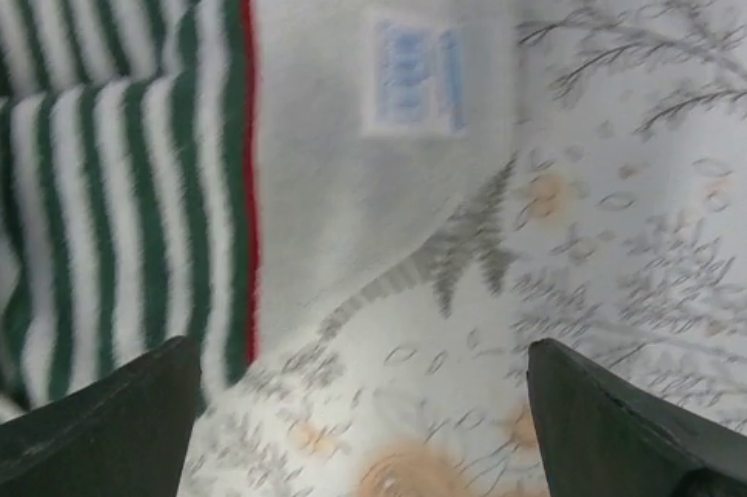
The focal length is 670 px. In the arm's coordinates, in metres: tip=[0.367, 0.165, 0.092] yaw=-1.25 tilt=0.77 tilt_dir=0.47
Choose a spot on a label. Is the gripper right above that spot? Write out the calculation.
Label: at (415, 45)
Going straight down, the gripper lands at: (400, 289)
Error right in the picture ≈ 0.006 m
Error up in the picture ≈ 0.082 m
Picture right, in the arm's axes = (cos(yaw), sin(yaw)) = (cos(-1.25), sin(-1.25)) = (0.315, -0.949)
Picture up, in the arm's axes = (-sin(yaw), cos(yaw)) = (0.949, 0.315)
Move = error right × picture right + error up × picture up = 0.006 × (0.315, -0.949) + 0.082 × (0.949, 0.315) = (0.080, 0.020) m
Goal = tip + move = (0.367, 0.165) + (0.080, 0.020) = (0.447, 0.185) m
Distance to move = √(0.080² + 0.020²) = 0.082 m
Lined up (within 0.02 m)? 0.082 ≥ 0.02, so no
